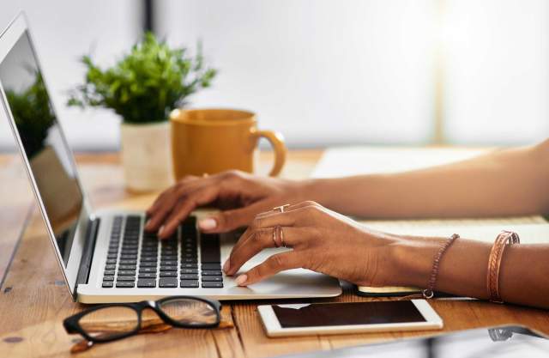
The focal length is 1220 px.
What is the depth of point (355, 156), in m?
1.405
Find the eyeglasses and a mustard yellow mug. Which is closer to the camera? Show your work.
Eyeglasses: pixel (136, 322), depth ~ 94.2 cm
Mustard yellow mug: pixel (219, 142), depth ~ 126.7 cm
Comparison: 94.2 < 126.7
Closer: eyeglasses
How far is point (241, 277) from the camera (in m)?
1.005
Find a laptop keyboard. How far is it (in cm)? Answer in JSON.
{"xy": [161, 257], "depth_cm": 107.9}
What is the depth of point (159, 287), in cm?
101.2
